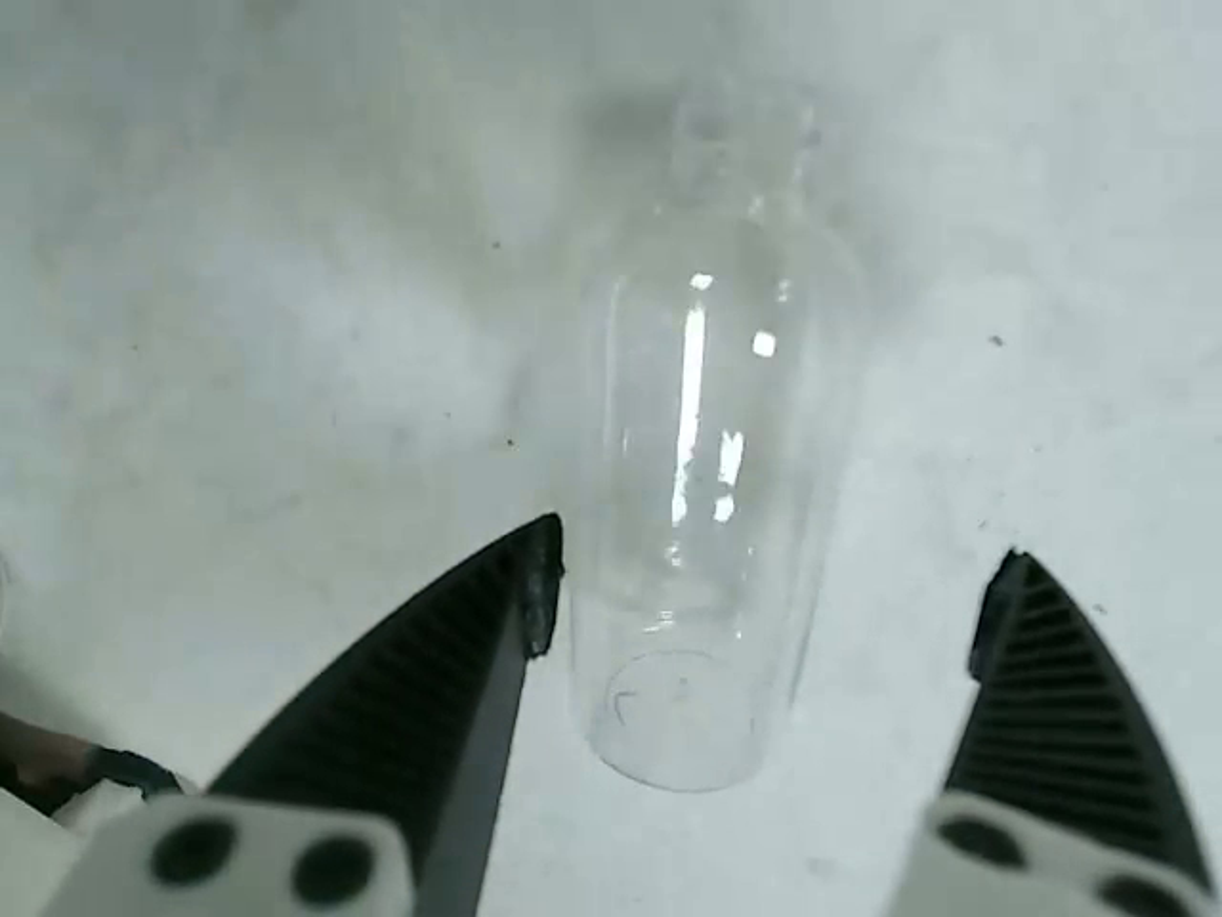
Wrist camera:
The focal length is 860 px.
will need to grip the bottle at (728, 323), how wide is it 4.7 cm
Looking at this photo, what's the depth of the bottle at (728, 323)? 14.9 cm
